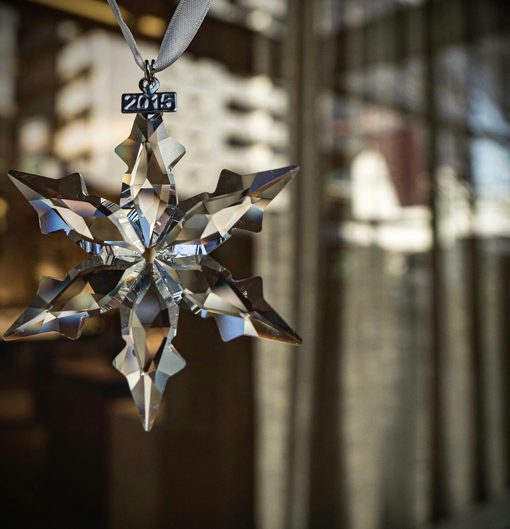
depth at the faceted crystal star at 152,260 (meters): 0.176
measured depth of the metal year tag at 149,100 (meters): 0.179
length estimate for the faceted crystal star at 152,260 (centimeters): 7.4
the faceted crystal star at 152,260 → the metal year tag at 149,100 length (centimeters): 3.6
